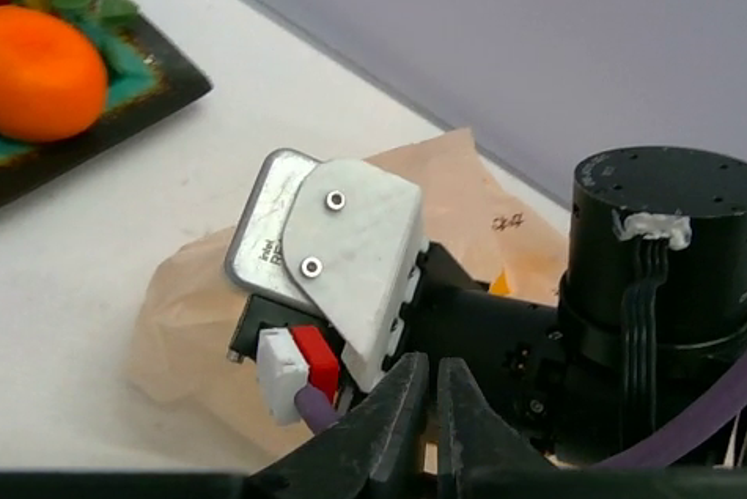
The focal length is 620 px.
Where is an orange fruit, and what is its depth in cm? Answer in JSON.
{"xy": [32, 70], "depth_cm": 33.3}
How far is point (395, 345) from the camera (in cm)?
20.6
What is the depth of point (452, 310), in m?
0.21
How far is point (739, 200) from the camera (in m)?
0.16
